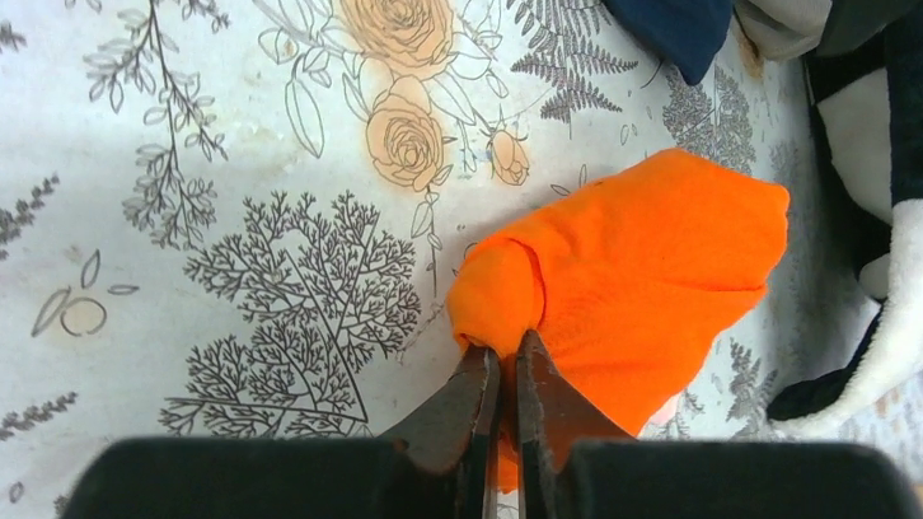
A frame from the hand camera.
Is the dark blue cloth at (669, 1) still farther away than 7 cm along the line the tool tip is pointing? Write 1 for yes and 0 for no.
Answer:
1
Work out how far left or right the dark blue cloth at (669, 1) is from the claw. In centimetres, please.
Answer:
6.8 cm right
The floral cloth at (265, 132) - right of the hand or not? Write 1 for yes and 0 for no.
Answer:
0
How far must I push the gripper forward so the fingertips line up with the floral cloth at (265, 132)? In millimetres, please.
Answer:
32 mm
